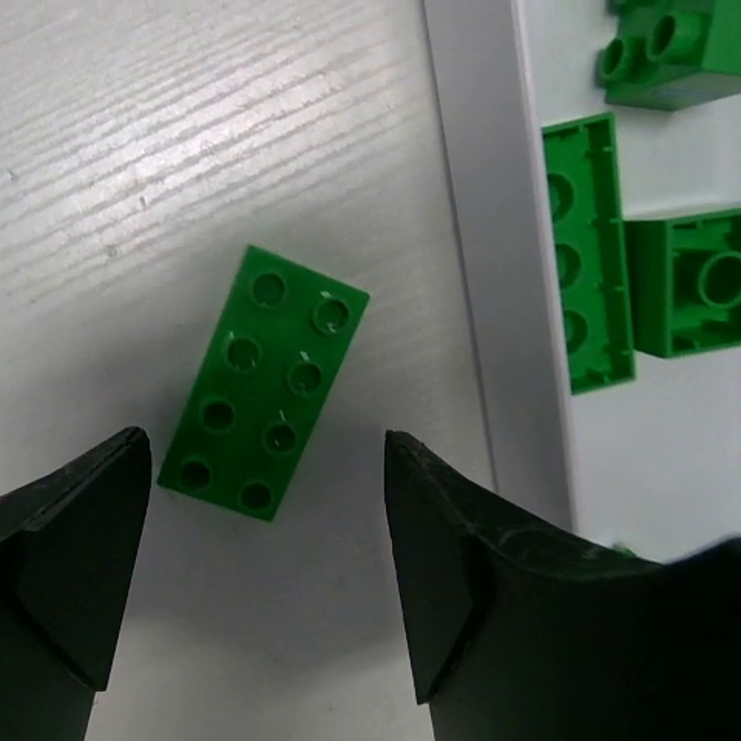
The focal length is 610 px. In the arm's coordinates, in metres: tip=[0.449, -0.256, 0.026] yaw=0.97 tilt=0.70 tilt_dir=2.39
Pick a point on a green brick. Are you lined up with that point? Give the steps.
Green brick: at (264, 382)
Where the gripper would land if lowered vertically: (264, 444)
Gap right in the image ~ 0.000 m
Gap up in the image ~ 0.016 m
Image right, in the arm's axes = (cos(yaw), sin(yaw)) = (cos(0.97), sin(0.97)) = (0.565, 0.825)
Image up, in the arm's axes = (-sin(yaw), cos(yaw)) = (-0.825, 0.565)
Move = gap right * image right + gap up * image up = 0.000 * (0.565, 0.825) + 0.016 * (-0.825, 0.565) = (-0.013, 0.009) m
New position = tip + move = (0.449, -0.256) + (-0.013, 0.009) = (0.436, -0.247) m
Length of the move = sqrt((-0.013)**2 + 0.009**2) = 0.016 m
Lined up (within 0.02 m)? 0.016 < 0.02, so yes
